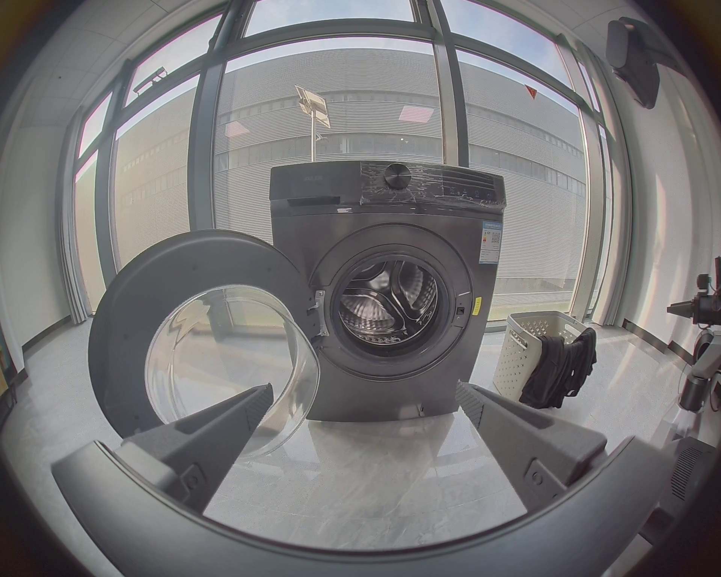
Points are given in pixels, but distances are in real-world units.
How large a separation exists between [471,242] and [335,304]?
0.374 meters

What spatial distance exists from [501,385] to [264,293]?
3.217ft

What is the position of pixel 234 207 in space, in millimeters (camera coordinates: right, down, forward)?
(-767, -493, 1014)

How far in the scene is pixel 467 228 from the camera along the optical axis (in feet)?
1.397

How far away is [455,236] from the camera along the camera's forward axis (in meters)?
0.432

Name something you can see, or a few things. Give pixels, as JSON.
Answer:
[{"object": "machine", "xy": [390, 284]}]

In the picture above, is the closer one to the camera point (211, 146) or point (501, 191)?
point (501, 191)

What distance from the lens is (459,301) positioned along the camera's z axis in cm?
49.5

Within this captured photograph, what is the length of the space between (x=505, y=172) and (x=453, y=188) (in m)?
1.031

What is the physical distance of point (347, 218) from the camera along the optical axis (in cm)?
41.9

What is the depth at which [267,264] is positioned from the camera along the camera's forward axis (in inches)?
12.68

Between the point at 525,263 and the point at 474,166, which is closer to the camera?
the point at 474,166

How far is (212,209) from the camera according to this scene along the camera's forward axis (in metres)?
0.993

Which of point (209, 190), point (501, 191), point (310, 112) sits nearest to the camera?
point (501, 191)

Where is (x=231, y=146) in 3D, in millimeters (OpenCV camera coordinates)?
(-786, -868, 891)

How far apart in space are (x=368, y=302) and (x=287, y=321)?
11.24 inches

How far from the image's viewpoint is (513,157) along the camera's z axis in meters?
0.902

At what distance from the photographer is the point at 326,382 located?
0.568 m
